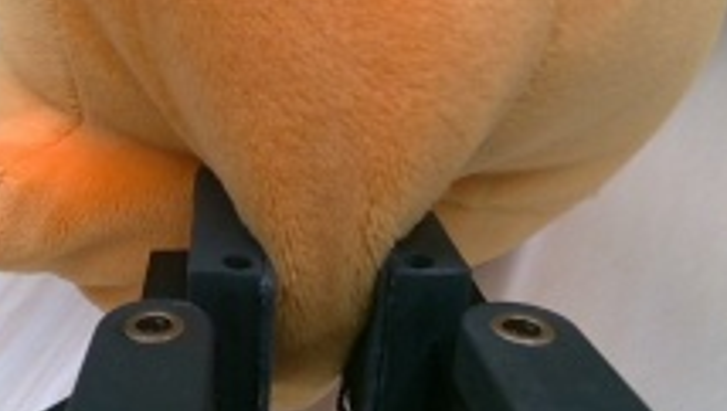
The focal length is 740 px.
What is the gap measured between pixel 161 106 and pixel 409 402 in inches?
1.72

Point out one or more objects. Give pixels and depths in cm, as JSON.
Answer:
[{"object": "orange plush toy", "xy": [365, 8], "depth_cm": 7.2}]

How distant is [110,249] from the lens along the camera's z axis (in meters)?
0.099

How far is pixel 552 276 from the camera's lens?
187mm

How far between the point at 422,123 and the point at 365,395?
0.031m

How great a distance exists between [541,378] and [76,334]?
0.128 metres

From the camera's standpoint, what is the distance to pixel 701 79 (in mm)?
242

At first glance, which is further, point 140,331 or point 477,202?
point 477,202

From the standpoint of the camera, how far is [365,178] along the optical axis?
0.080m

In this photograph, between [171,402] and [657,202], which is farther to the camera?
[657,202]

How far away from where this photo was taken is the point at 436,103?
3.05 inches

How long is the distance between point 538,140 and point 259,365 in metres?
0.048

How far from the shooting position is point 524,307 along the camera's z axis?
7.9cm

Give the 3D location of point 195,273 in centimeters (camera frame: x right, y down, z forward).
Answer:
(-1.7, 0.7, 7.5)

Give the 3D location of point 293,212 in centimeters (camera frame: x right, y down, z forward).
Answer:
(-0.8, 0.1, 8.1)

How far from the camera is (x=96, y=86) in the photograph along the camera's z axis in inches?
3.44

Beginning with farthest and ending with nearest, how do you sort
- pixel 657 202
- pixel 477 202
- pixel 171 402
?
pixel 657 202 → pixel 477 202 → pixel 171 402

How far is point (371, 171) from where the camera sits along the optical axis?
0.079m
